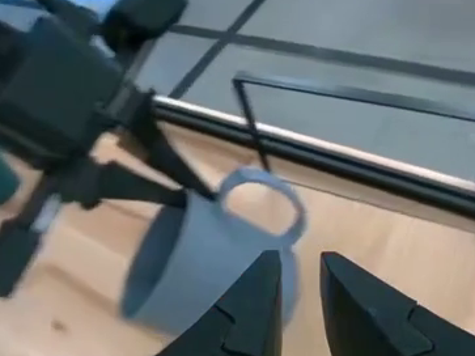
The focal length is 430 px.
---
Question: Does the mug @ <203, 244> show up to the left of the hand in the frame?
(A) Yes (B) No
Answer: (A) Yes

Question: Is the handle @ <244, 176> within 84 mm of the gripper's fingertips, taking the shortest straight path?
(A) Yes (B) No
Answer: (B) No

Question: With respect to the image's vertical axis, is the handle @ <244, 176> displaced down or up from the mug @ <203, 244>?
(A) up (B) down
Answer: (A) up

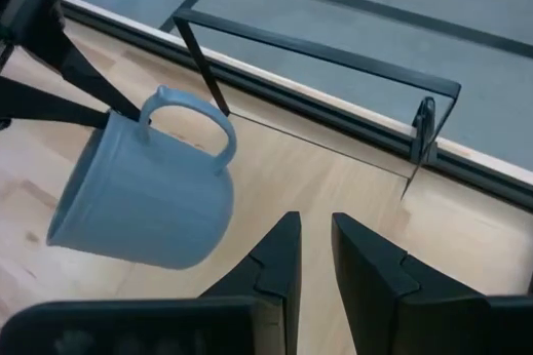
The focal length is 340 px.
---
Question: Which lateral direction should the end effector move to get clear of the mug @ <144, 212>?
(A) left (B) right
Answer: (B) right

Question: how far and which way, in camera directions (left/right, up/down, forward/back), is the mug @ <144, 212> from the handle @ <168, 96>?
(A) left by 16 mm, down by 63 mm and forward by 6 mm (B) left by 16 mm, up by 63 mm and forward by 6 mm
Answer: (A) left by 16 mm, down by 63 mm and forward by 6 mm

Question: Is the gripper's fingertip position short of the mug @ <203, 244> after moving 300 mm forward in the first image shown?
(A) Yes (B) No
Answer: (B) No

